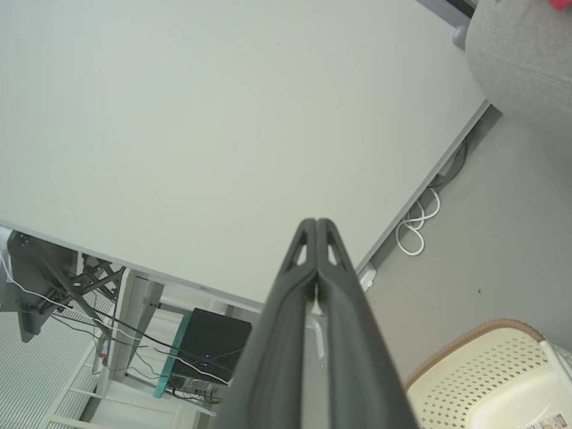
Along the camera's viewing axis, point column 405, row 89 is 0.63 m out.
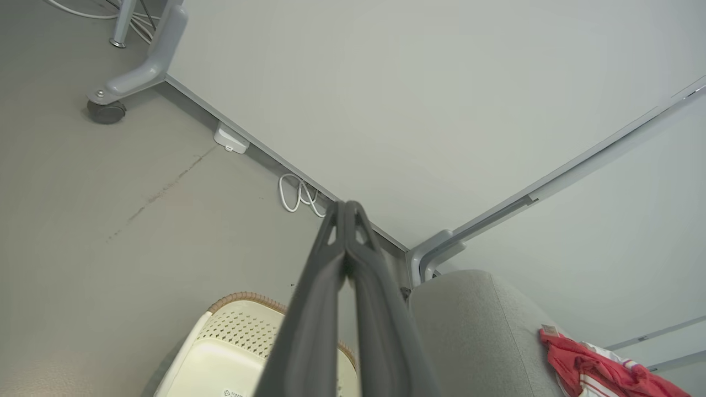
Along the camera's viewing axis, point column 207, row 321 is 0.35 m out.
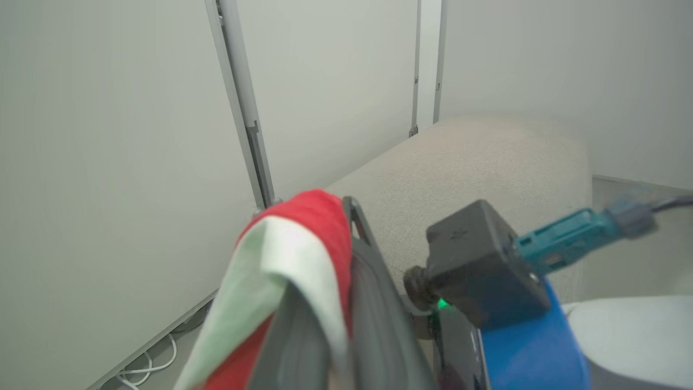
Along the camera's viewing axis, point column 168, row 212 is 0.60 m out.
